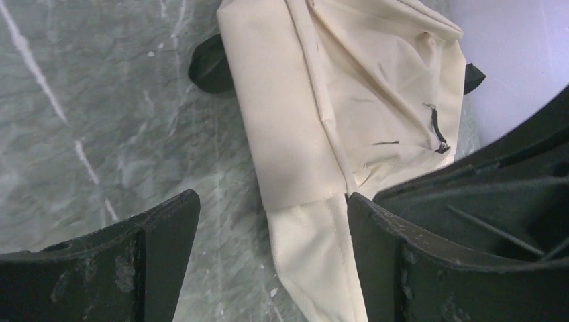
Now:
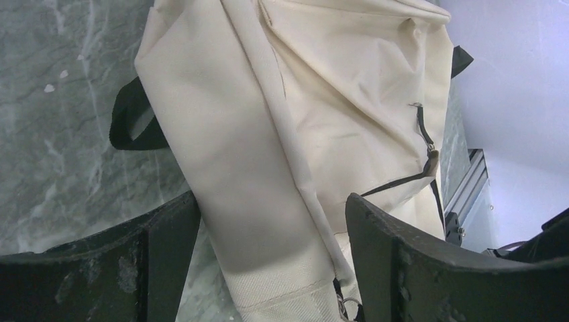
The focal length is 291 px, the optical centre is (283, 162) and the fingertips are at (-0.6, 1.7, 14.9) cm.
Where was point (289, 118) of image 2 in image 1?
[320, 72]
